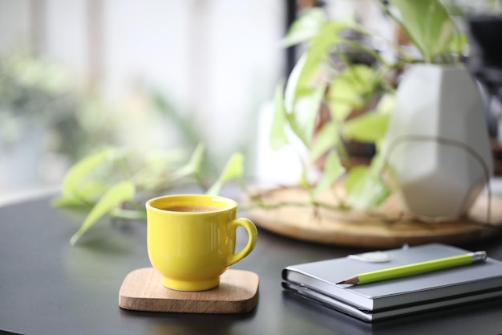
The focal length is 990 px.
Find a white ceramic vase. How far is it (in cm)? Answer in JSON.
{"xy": [439, 141], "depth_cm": 96.2}
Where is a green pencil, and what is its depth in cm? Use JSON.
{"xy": [415, 267], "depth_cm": 77.6}
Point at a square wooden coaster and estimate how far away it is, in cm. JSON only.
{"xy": [189, 301], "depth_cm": 73.8}
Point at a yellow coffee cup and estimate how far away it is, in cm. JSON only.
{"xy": [195, 238], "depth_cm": 74.4}
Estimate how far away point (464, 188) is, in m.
0.962
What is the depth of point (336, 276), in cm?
75.6
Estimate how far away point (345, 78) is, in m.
1.080
